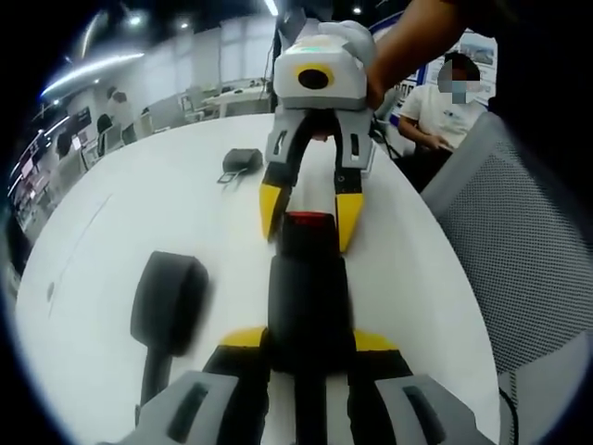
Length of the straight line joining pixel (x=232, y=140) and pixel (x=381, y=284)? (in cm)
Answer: 41.9 centimeters
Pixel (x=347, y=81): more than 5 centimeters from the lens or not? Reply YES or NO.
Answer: YES
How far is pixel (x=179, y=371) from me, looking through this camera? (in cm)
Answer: 9.2 centimeters
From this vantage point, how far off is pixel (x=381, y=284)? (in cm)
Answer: 15.1 centimeters
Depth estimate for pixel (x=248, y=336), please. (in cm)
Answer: 9.3 centimeters
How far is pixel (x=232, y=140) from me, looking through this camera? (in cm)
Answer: 38.3 centimeters
